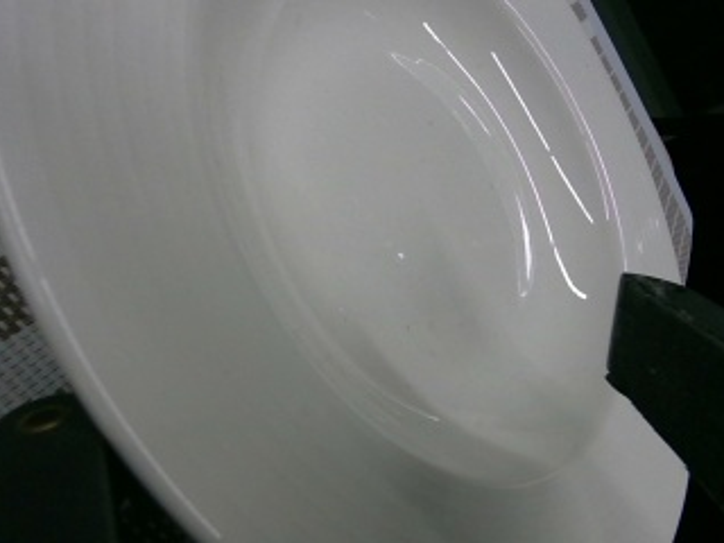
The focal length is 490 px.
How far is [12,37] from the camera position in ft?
0.201

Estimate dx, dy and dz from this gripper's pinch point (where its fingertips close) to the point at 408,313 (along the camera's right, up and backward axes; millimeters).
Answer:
(-3, -2, -15)

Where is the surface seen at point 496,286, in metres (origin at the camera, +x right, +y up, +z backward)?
(0.042, -0.005, -0.151)

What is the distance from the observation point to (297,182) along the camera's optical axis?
0.116 meters

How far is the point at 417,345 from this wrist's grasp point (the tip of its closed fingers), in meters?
0.017

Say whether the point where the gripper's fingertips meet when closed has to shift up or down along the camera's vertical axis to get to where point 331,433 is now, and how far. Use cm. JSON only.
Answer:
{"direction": "down", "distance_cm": 1.8}

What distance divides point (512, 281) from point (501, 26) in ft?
0.296

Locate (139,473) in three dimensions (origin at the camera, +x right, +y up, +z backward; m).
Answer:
(-0.025, -0.022, -0.056)

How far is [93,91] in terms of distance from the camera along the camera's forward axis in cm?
6.8

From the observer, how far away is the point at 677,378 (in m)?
0.072

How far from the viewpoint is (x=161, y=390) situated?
0.201ft

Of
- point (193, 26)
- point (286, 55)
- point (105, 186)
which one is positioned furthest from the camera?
point (286, 55)

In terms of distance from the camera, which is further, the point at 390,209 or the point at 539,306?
the point at 539,306

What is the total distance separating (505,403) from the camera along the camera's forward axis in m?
0.130

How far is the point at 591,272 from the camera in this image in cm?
16.7

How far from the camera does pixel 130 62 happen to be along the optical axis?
0.074 m

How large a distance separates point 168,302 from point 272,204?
0.151ft

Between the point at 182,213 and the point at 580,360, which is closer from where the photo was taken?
the point at 182,213

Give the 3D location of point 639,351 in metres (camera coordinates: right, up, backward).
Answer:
(0.047, -0.014, -0.080)

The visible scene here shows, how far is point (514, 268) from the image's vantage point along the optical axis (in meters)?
0.157

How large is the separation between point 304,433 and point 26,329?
0.049 m

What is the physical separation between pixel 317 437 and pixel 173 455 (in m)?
0.025

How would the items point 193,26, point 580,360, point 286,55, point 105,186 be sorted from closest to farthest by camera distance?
point 105,186 → point 193,26 → point 286,55 → point 580,360

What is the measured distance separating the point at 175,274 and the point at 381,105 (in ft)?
0.299

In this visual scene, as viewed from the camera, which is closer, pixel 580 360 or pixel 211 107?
pixel 211 107

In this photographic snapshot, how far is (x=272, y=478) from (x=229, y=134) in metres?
0.065

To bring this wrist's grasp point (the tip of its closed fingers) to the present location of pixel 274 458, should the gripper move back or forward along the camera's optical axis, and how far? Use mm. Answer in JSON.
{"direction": "back", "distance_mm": 42}
